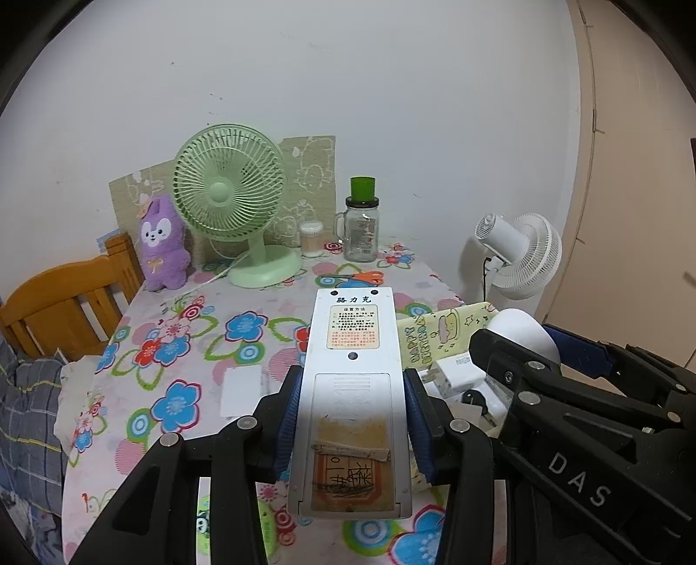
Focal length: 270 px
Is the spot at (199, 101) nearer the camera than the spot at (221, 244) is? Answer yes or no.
Yes.
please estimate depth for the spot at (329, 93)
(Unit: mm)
482 mm.
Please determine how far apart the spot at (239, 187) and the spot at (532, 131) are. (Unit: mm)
971 mm.
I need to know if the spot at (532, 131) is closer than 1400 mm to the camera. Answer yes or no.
Yes.
